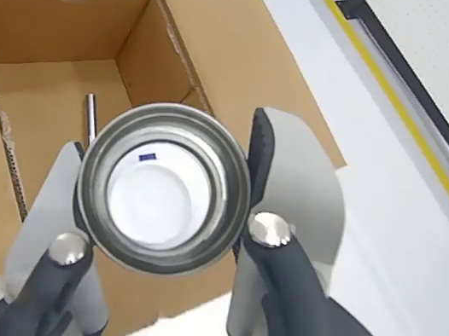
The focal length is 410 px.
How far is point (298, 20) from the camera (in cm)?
203.4
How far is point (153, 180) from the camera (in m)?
0.10
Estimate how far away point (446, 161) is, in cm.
213.6
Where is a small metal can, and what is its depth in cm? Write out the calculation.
Position in the image: (165, 179)
Opposite edges: (76, 188), (250, 188)
Size in pixels = 250 - 76 = 174 px
Real size ≈ 4.1 cm
Depth = focal length * real size / size in pixels = 410 * 4.1 / 174 = 9.7 cm
